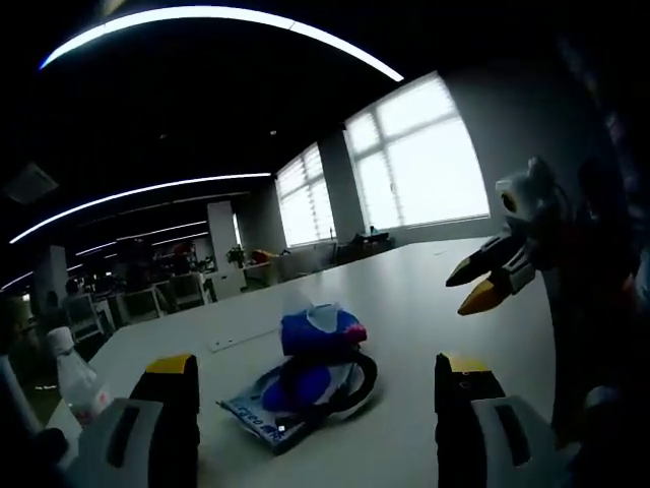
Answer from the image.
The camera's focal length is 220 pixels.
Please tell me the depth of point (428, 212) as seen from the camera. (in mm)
2201 millimeters.
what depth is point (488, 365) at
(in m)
0.203 meters.
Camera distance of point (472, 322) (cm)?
32.7 centimeters.
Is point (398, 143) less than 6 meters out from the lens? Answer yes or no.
Yes.
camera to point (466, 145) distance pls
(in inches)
61.7 inches.
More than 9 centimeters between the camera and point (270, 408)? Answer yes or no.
Yes.
